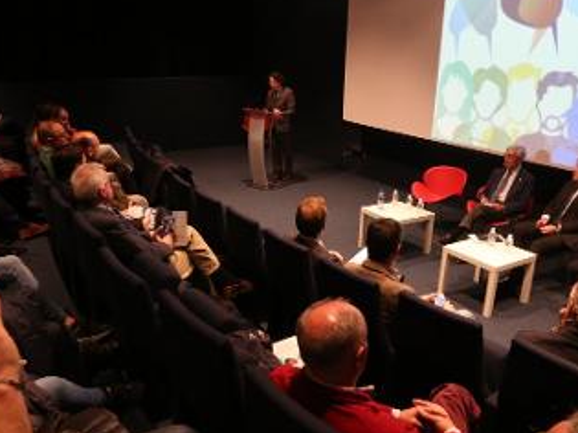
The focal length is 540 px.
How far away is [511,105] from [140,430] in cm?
470

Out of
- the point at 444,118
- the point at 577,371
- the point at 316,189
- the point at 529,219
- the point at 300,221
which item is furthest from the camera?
the point at 316,189

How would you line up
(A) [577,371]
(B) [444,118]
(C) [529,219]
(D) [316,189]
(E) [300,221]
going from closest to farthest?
1. (A) [577,371]
2. (E) [300,221]
3. (C) [529,219]
4. (B) [444,118]
5. (D) [316,189]

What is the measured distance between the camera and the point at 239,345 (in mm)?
2119

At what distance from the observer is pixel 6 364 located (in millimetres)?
1119

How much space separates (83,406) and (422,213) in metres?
3.69

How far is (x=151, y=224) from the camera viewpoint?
12.4 ft

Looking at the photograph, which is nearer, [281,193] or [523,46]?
[523,46]

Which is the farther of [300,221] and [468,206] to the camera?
[468,206]

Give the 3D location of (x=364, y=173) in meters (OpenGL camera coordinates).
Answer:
(1.12, 0.64, -8.14)

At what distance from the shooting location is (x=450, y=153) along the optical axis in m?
7.05

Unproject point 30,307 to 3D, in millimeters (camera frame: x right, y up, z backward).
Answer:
(-1331, -470, -2758)

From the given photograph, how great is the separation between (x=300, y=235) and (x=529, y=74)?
333cm

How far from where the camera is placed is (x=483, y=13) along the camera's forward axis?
18.5 feet

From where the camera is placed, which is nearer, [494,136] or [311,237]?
[311,237]

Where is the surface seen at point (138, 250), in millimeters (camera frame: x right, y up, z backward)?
(-830, -190, -2978)

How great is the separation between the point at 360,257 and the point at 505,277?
1.96 meters

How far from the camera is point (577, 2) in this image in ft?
15.6

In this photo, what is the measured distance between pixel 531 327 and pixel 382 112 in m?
3.89

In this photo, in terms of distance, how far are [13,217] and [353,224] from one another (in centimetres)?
343

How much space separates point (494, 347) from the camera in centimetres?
254

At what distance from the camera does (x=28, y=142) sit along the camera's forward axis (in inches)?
220

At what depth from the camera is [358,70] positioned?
24.5 feet
